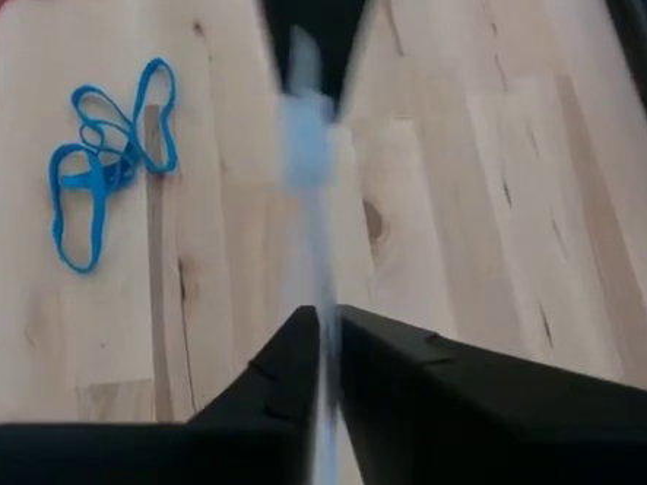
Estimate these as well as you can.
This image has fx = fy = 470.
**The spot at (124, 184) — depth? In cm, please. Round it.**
27

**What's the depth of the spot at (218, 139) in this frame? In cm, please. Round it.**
29

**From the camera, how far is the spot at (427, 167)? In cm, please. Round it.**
32

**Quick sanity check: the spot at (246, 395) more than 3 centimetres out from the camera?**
Yes

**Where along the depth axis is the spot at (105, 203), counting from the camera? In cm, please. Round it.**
26

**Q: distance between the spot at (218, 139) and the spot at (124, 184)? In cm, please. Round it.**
6

